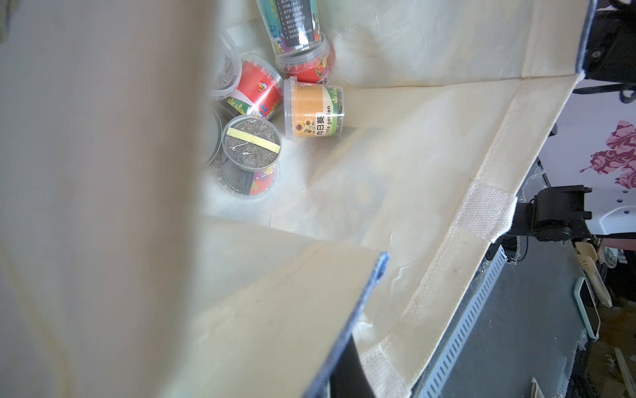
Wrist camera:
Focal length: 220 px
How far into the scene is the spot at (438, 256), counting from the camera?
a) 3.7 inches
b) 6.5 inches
b
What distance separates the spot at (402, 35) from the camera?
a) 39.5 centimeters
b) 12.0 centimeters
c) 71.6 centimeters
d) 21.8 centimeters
d
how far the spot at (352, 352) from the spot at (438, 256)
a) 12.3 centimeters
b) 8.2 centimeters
a
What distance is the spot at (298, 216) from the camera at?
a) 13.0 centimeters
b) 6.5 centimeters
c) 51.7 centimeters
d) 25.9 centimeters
d
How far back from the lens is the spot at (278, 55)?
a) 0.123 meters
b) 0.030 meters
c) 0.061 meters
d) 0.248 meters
d
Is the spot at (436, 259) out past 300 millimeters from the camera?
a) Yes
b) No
b
